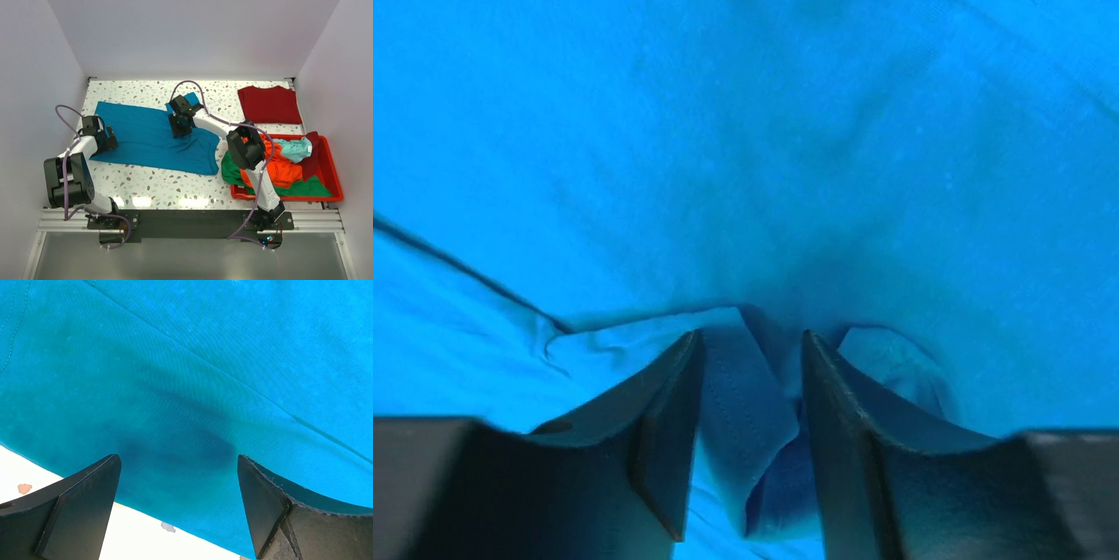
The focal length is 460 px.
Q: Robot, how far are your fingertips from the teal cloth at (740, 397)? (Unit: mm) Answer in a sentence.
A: From the end effector fingertips to the teal cloth at (740, 397) it is 21 millimeters.
